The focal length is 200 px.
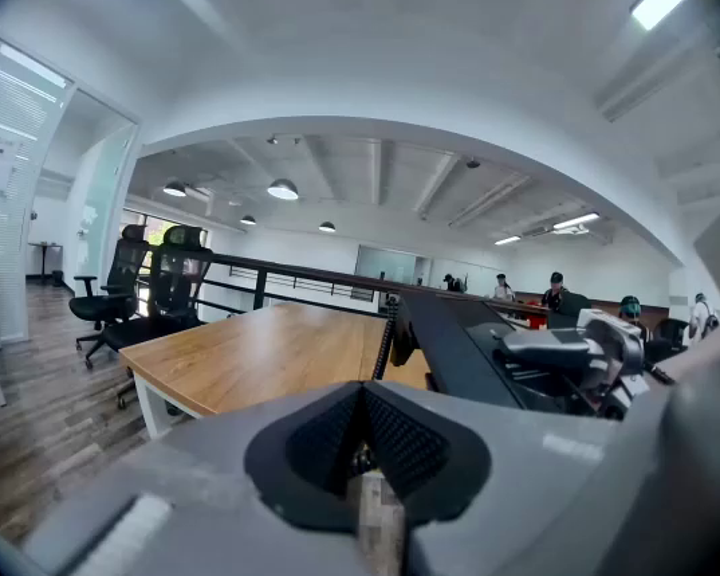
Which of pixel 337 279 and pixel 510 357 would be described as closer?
pixel 510 357

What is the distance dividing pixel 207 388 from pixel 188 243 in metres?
1.398

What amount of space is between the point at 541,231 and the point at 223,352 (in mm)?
6797

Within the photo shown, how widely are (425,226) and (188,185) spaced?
6862 mm

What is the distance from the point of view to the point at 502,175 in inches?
133.65

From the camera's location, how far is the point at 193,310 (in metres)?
1.174

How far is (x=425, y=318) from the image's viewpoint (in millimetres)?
209

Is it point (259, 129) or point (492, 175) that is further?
point (492, 175)

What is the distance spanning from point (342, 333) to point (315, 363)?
29.8 cm

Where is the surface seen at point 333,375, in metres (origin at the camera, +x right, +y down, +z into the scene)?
(-0.069, 0.228, 0.506)

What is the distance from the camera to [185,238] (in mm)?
1195

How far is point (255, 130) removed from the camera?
1465 mm

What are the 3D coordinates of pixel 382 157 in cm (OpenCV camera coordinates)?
(51.3, -283.0, 390.6)

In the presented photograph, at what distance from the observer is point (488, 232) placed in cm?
569.8

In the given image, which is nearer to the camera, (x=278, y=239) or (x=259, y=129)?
(x=259, y=129)

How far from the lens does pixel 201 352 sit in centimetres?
44.3

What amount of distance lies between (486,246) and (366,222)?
12.544 ft

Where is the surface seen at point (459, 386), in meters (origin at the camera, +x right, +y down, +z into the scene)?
(0.076, 0.075, 0.139)

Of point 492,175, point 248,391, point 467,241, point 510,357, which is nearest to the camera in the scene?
point 510,357

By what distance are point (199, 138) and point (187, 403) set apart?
103.14 inches

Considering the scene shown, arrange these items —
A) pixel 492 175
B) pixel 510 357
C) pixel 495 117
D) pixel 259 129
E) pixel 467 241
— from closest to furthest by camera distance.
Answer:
pixel 510 357 → pixel 495 117 → pixel 259 129 → pixel 492 175 → pixel 467 241

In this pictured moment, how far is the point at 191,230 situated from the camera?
1208 millimetres

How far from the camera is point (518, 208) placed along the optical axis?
14.013ft
